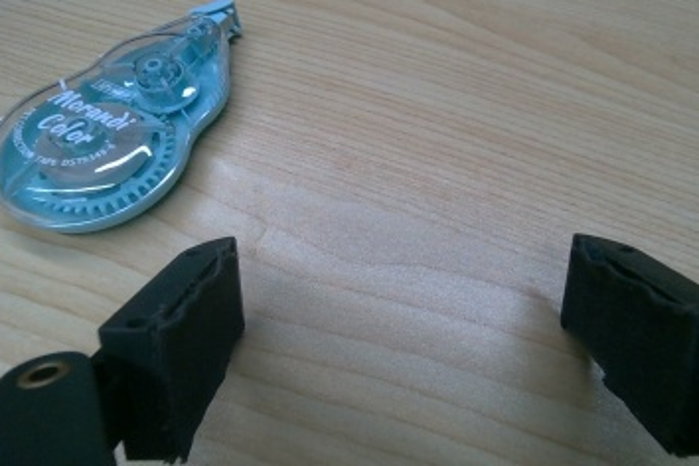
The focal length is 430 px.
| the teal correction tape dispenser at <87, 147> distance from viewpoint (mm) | 113 |
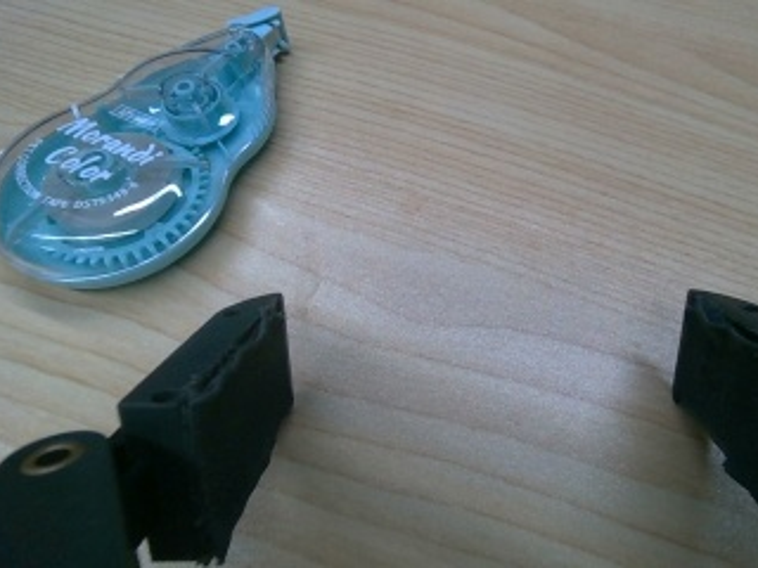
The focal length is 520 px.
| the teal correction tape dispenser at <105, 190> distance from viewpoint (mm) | 113 |
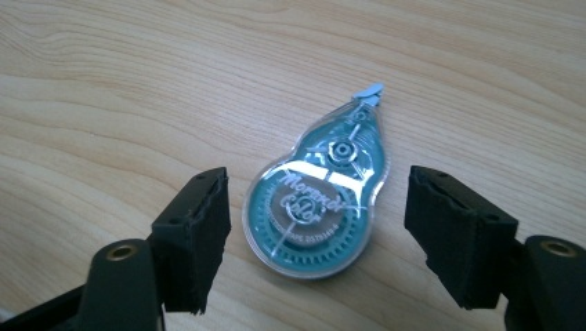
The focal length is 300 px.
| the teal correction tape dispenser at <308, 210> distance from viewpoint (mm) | 116 |
